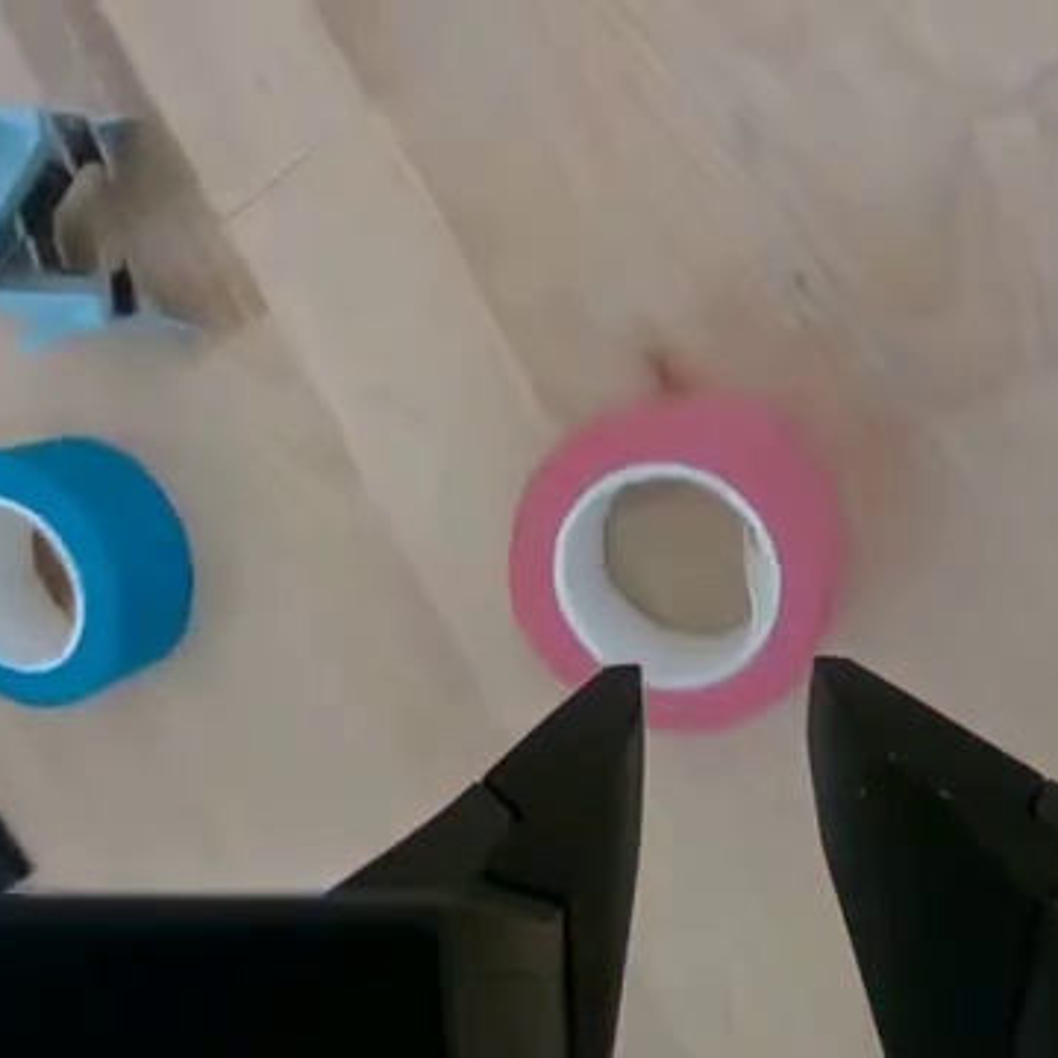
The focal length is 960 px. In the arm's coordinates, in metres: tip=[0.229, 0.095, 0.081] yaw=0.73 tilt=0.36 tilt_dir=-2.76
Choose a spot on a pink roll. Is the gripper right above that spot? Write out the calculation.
Pink roll: at (706, 442)
Spot straight below the gripper: (809, 567)
Error right in the image ≈ -0.019 m
Error up in the image ≈ 0.021 m
Image right, in the arm's axes = (cos(yaw), sin(yaw)) = (cos(0.73), sin(0.73)) = (0.745, 0.667)
Image up, in the arm's axes = (-sin(yaw), cos(yaw)) = (-0.667, 0.745)
Move = error right × image right + error up × image up = -0.019 × (0.745, 0.667) + 0.021 × (-0.667, 0.745) = (-0.028, 0.003) m
New position = tip + move = (0.229, 0.095) + (-0.028, 0.003) = (0.201, 0.098) m
Distance to move = √((-0.028)² + 0.003²) = 0.028 m
Lined up (within 0.02 m)? 0.028 ≥ 0.02, so no
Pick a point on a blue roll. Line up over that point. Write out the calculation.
Blue roll: at (74, 498)
Spot straight below the gripper: (809, 567)
Error right in the image ≈ -0.161 m
Error up in the image ≈ 0.003 m
Image right, in the arm's axes = (cos(yaw), sin(yaw)) = (cos(0.73), sin(0.73)) = (0.745, 0.667)
Image up, in the arm's axes = (-sin(yaw), cos(yaw)) = (-0.667, 0.745)
Move = error right × image right + error up × image up = -0.161 × (0.745, 0.667) + 0.003 × (-0.667, 0.745) = (-0.122, -0.105) m
New position = tip + move = (0.229, 0.095) + (-0.122, -0.105) = (0.107, -0.010) m
Distance to move = √((-0.122)² + (-0.105)²) = 0.161 m
Lined up before moving (within 0.02 m)? 0.161 ≥ 0.02, so no
